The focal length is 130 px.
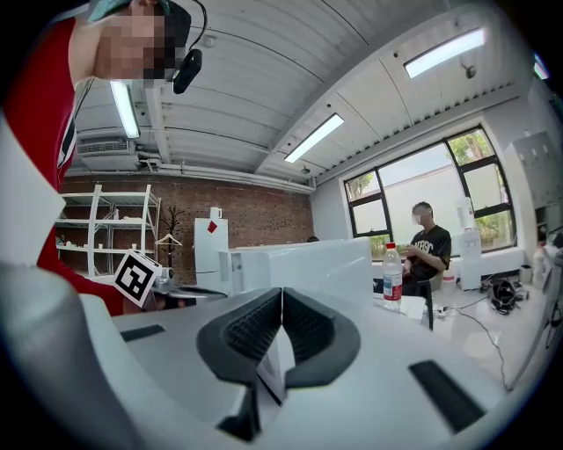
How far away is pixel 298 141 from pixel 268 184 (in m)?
1.187

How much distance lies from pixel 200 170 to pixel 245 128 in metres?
1.096

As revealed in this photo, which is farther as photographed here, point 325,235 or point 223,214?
point 325,235

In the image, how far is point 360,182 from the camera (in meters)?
2.901

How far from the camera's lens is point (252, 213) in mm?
2926

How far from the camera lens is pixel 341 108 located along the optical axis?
1478mm

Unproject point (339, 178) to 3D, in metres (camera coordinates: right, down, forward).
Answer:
(1.410, -1.119, 3.114)

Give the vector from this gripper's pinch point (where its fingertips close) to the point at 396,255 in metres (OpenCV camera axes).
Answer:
(0.373, 0.051, 0.242)

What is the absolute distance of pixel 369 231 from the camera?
2716 millimetres

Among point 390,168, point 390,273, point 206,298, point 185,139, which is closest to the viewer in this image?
point 206,298

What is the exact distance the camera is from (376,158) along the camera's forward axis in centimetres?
229.6

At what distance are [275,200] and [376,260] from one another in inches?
107.76

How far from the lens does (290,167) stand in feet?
9.955

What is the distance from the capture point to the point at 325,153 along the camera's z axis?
256.2 cm

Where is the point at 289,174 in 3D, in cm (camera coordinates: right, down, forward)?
(17.6, -127.9, 336.0)

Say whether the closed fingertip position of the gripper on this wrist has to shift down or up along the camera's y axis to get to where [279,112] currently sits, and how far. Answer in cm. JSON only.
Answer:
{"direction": "up", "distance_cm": 162.9}

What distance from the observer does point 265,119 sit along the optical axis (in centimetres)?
166.5

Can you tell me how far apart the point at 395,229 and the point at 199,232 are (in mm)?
3556

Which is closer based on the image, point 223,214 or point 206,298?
point 206,298

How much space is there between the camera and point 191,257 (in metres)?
2.115

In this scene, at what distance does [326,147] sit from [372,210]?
5.580 feet

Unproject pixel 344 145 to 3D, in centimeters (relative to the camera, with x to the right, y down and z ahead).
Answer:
(122.9, -156.3, 231.1)

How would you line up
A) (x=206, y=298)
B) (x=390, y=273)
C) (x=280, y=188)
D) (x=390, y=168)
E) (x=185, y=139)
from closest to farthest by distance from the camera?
(x=206, y=298) < (x=390, y=273) < (x=185, y=139) < (x=390, y=168) < (x=280, y=188)

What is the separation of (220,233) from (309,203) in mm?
2705

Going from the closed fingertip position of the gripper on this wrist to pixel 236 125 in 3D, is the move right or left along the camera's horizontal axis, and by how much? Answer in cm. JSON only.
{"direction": "left", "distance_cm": 70.8}

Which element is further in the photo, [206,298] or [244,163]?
[244,163]

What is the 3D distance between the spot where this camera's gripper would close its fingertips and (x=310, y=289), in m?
0.071
